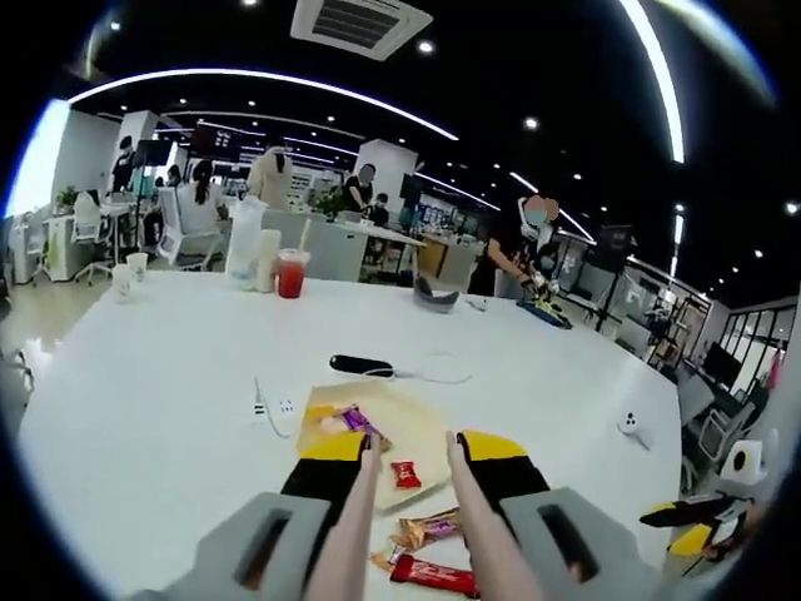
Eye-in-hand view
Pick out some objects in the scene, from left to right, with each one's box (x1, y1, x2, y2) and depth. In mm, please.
- red drink cup: [278, 249, 310, 299]; 640 mm
- beige plate: [295, 381, 451, 511]; 354 mm
- purple wrapped candy: [339, 404, 392, 453]; 334 mm
- red candy bar: [390, 461, 422, 488]; 266 mm
- brown wrapped candy: [390, 507, 462, 551]; 201 mm

